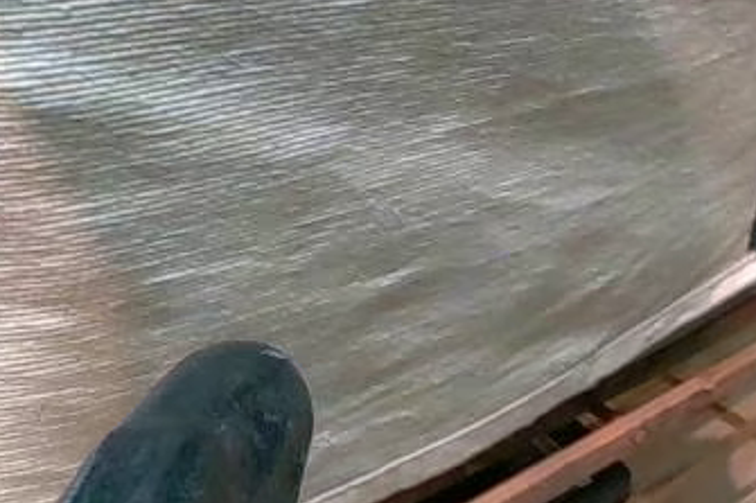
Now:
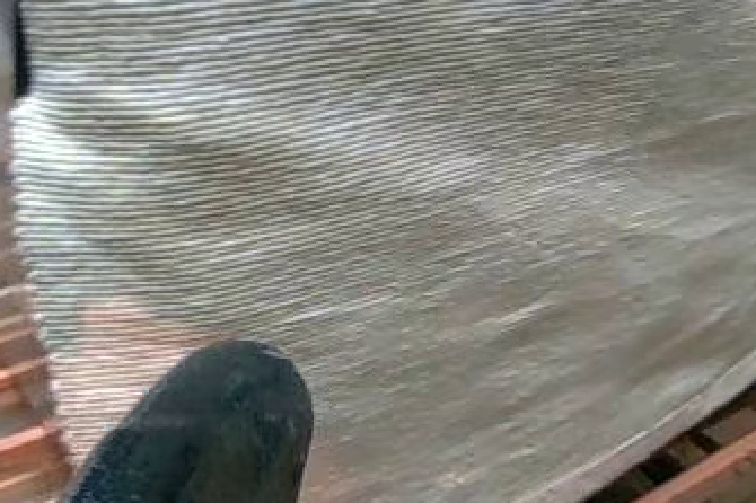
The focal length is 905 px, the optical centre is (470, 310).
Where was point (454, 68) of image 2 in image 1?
[307, 39]
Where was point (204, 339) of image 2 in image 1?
[60, 300]
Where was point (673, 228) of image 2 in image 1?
[545, 198]
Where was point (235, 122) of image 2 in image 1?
[82, 89]
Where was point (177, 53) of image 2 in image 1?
[18, 19]
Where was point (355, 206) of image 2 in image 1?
[210, 172]
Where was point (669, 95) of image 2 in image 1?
[534, 69]
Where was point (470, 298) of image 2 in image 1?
[337, 263]
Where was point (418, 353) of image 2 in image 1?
[286, 315]
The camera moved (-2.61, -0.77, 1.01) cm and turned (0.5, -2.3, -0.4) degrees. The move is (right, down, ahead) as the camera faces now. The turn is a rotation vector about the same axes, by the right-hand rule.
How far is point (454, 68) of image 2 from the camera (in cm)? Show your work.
Match in image 1: (307, 39)
Lens distortion: small
Corrected for the turn = (307, 39) rotated by (-0.5, 2.3, 0.4) degrees = (346, 48)
Disparity in x = 346 - 454 = -108 px
Pixels from centre = 346 - 470 = -124 px
Depth = (focal length * move right - pixels from centre * move ahead) / disparity = (905 * (-2.61) - (-124) * 1.01) / (-108) = (-2362.05 - (-125.24)) / (-108) = -2236.81 / (-108) = 20.7 cm
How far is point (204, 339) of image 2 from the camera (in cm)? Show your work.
Match in image 1: (60, 300)
Lens distortion: small
Corrected for the turn = (60, 300) rotated by (-0.5, 2.3, 0.4) degrees = (103, 305)
Disparity in x = 103 - 204 = -101 px
Pixels from centre = 103 - 470 = -367 px
Depth = (focal length * move right - pixels from centre * move ahead) / disparity = (905 * (-2.61) - (-367) * 1.01) / (-101) = (-2362.05 - (-370.67)) / (-101) = -1991.38 / (-101) = 19.7 cm
